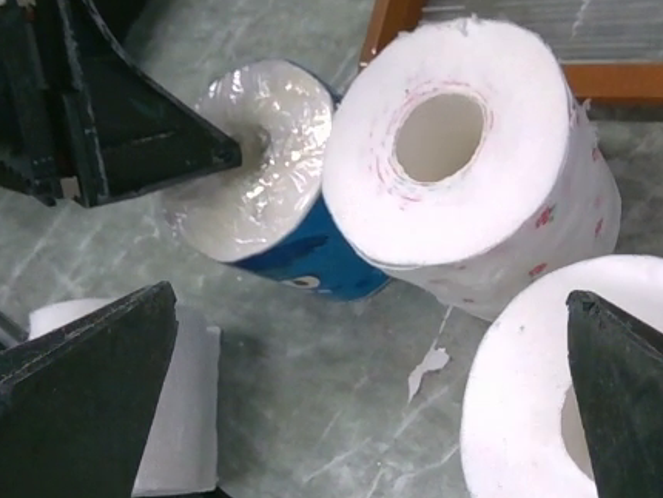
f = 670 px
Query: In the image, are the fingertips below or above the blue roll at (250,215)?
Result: below
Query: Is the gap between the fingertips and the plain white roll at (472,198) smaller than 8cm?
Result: no
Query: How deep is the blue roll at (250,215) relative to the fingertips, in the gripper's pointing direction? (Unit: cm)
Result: approximately 12.8cm
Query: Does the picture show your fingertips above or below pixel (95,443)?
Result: above
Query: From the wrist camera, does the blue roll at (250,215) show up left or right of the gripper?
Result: left
